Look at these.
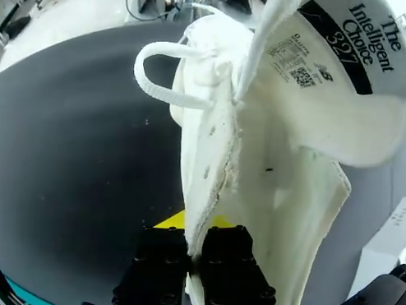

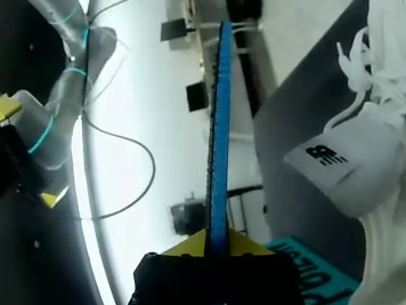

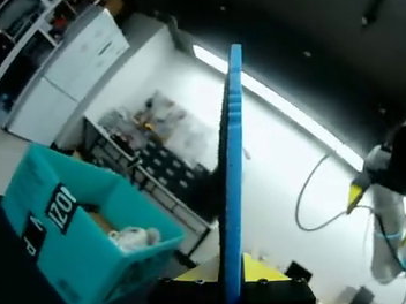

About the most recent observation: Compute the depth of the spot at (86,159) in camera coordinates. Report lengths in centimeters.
Along the camera's viewing axis, the spot at (86,159) is 354.1 cm out.
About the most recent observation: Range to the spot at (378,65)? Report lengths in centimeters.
Measured from the camera, the spot at (378,65) is 209.0 cm away.
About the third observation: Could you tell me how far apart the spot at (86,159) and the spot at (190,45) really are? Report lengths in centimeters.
In the real scene, the spot at (86,159) and the spot at (190,45) are separated by 240.8 cm, point to point.
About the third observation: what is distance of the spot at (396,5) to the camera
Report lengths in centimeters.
From where the picture was taken, the spot at (396,5) is about 134.4 cm away.
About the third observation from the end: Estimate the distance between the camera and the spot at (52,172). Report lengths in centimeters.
The range from the camera to the spot at (52,172) is 13.2 cm.
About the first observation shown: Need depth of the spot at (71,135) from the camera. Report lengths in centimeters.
The spot at (71,135) is at a depth of 14.2 cm.
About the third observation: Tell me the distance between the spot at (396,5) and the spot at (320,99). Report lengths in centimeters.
The spot at (396,5) and the spot at (320,99) sit about 178.2 cm from each other.
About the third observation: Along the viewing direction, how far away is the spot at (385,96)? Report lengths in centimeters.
By my estimate, the spot at (385,96) is 234.7 cm from the camera.
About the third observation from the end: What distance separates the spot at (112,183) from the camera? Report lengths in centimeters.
The camera's distance to the spot at (112,183) comes out to 14.4 cm.
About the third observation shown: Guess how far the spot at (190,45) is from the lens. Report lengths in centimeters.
The z-distance from the camera to the spot at (190,45) is 361.5 cm.
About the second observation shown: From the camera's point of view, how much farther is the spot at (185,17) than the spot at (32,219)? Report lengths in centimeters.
Compared with the spot at (32,219), the spot at (185,17) is farther from the lens by 65.3 cm.
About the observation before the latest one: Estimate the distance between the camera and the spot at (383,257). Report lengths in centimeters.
In camera coordinates, the spot at (383,257) has a depth of 14.6 cm.
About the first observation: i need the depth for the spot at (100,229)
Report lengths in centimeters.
The camera's distance to the spot at (100,229) comes out to 13.4 cm.
